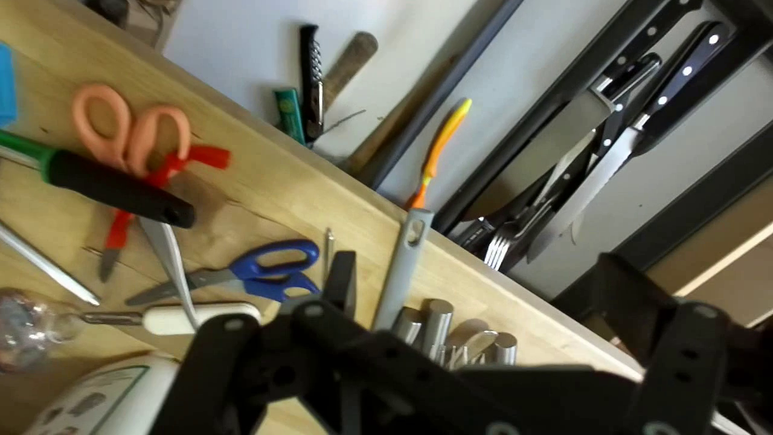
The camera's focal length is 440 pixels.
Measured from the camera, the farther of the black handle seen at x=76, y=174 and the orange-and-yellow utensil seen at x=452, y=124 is the orange-and-yellow utensil.
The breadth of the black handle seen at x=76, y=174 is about 2.6 centimeters.
